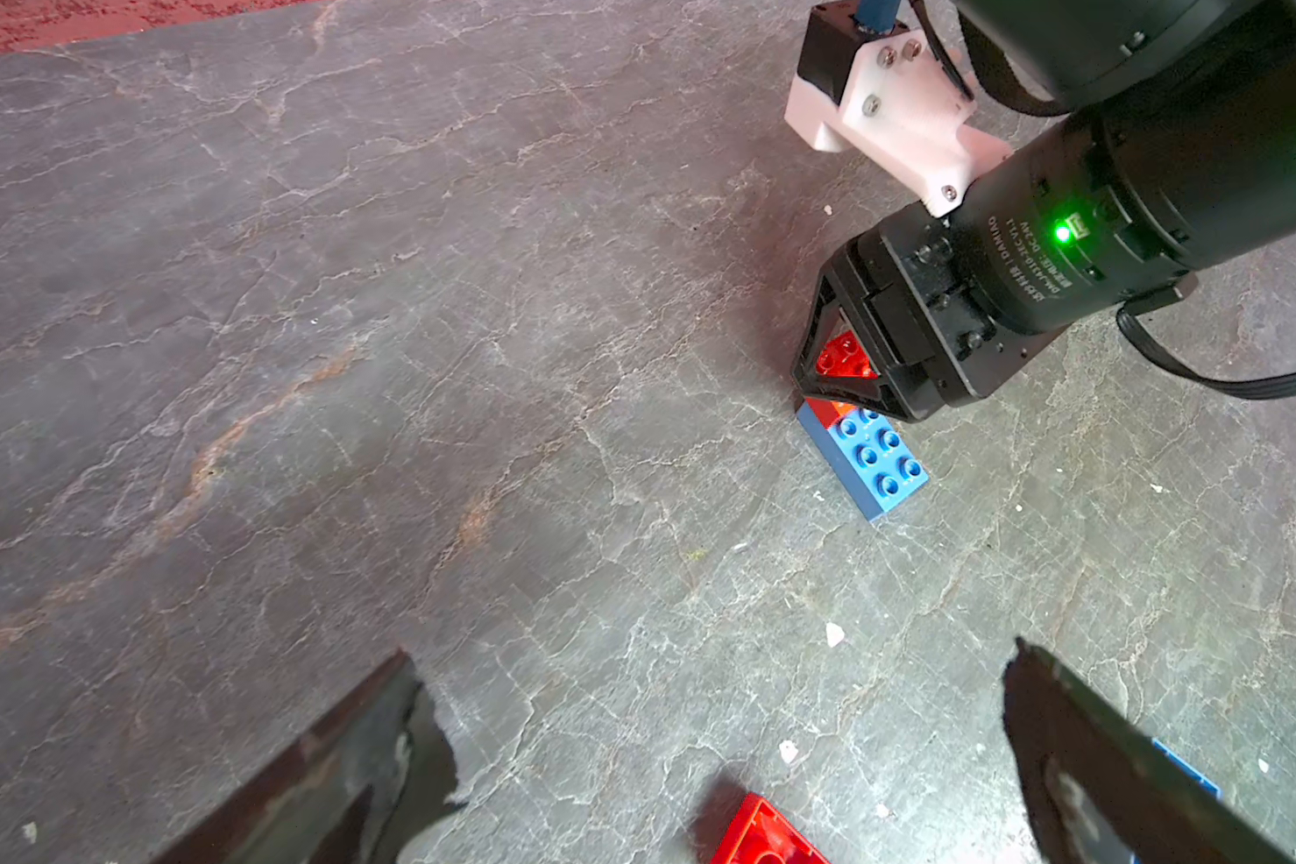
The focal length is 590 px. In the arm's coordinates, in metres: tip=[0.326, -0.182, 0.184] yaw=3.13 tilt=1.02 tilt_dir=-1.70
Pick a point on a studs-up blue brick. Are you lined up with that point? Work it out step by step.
Studs-up blue brick: at (865, 449)
Spot straight below the gripper: (637, 708)
Offset right in the image ≈ 0.103 m
Offset up in the image ≈ 0.103 m
Image right, in the arm's axes = (cos(yaw), sin(yaw)) = (cos(3.13), sin(3.13)) = (-1.000, 0.012)
Image up, in the arm's axes = (-sin(yaw), cos(yaw)) = (-0.012, -1.000)
Move = offset right · image right + offset up · image up = 0.103 · (-1.000, 0.012) + 0.103 · (-0.012, -1.000) = (-0.104, -0.102) m
Target = tip + move = (0.326, -0.182) + (-0.104, -0.102) = (0.222, -0.284) m
Length of the move = √((-0.104)² + (-0.102)²) = 0.146 m
Lined up (within 0.02 m)? 0.146 ≥ 0.02, so no
